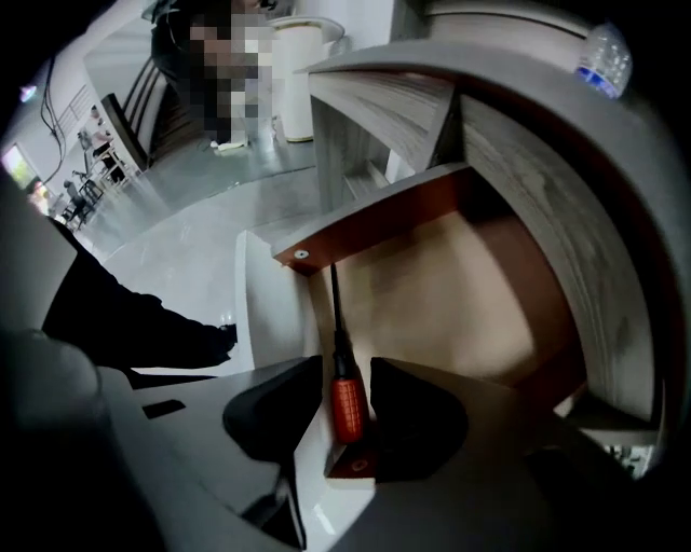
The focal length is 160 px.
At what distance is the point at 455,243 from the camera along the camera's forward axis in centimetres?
13.3

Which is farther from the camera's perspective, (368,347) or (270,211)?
(270,211)

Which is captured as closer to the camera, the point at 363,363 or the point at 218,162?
the point at 363,363

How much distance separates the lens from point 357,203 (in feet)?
0.36

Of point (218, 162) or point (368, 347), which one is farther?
point (218, 162)

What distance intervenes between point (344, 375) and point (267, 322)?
0.07m

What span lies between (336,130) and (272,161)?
427mm

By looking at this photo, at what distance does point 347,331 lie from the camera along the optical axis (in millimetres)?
145

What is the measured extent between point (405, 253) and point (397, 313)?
0.182ft

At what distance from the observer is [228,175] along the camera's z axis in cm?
67.2

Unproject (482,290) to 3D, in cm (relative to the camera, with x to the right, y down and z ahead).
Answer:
(11.8, 1.0, 11.6)

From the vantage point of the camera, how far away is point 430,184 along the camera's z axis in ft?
0.34

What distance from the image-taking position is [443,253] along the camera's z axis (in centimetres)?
13.5

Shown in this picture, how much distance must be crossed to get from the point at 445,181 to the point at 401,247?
69 mm

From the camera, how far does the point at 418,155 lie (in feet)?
0.36

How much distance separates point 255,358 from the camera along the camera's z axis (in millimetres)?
80

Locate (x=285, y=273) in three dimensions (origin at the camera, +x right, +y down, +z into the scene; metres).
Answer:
(-0.053, -0.005, 0.140)
